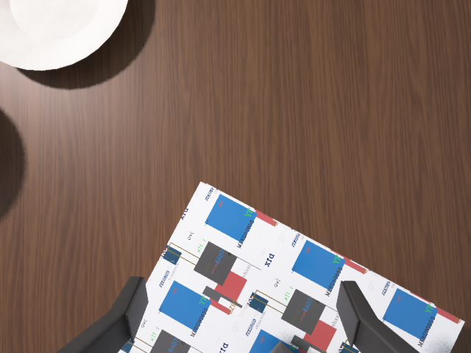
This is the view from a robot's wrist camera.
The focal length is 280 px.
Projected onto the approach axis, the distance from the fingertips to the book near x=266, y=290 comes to 5 cm.
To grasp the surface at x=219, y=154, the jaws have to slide left.
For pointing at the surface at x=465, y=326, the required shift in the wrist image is down.
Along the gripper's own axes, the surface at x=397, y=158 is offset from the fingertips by 13 cm right, 2 cm up and 13 cm forward.
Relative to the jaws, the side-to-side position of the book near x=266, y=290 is 2 cm right.
